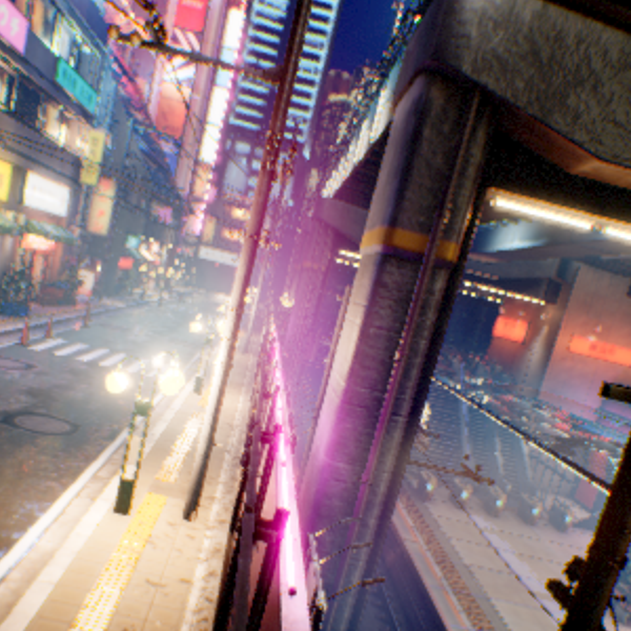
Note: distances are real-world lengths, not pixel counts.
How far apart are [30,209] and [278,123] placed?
885 inches

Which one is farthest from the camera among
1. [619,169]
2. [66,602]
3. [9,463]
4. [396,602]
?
[396,602]

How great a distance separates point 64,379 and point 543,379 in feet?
117

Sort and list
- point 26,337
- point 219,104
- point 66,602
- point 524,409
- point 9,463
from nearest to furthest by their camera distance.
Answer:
point 66,602
point 9,463
point 26,337
point 524,409
point 219,104

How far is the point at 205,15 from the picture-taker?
6467 cm

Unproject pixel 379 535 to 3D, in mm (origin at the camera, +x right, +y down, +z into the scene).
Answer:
(1406, 4898, 14376)

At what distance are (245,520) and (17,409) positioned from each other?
452 inches

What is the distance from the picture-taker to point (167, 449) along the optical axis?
42.0 ft

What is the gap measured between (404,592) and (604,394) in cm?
2407

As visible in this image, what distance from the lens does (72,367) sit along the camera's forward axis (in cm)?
1944

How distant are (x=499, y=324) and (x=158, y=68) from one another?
3864 centimetres

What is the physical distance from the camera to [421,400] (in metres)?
14.3

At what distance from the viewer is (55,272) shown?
1267 inches

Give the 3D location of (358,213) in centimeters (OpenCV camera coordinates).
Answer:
(263, -613, 4458)

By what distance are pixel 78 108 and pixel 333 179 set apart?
19.4 metres

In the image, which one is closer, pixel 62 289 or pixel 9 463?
pixel 9 463

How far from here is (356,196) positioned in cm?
4194

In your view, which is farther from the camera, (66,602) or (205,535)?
(205,535)

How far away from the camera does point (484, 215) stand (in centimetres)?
2705

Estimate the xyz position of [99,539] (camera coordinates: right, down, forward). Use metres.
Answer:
(-2.75, 2.86, 8.09)

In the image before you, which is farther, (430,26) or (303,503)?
(303,503)

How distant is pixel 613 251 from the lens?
28050mm

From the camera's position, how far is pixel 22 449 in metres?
11.3
